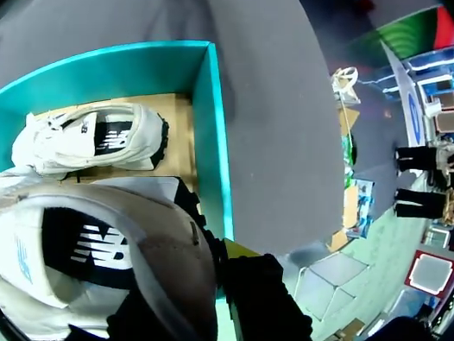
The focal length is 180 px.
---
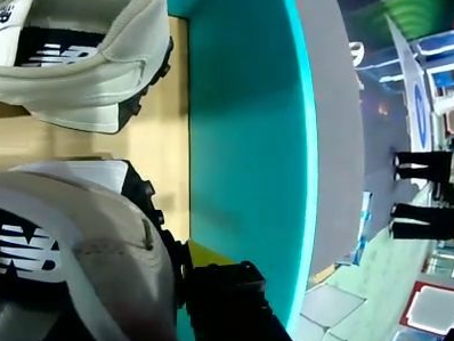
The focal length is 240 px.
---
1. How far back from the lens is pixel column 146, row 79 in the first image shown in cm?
21.6 cm
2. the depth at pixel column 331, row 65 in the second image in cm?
37.0 cm
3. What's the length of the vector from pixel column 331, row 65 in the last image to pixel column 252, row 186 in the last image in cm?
34.1 cm
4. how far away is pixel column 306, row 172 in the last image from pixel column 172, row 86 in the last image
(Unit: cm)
15.4 cm
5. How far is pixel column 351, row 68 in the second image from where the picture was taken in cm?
41.9 cm
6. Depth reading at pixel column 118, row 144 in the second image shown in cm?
18.6 cm
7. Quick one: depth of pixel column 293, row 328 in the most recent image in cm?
11.7 cm
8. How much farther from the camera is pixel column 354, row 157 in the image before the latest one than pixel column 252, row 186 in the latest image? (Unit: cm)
99.8 cm
